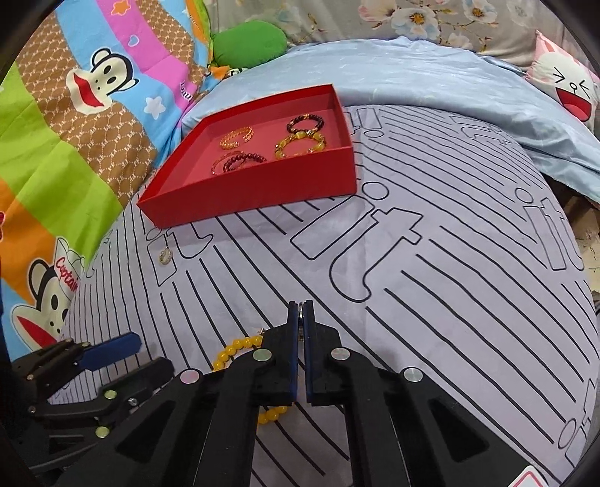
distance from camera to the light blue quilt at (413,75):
33cm
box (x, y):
(300,147)
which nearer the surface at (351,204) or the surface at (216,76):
The surface at (351,204)
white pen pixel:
Not found
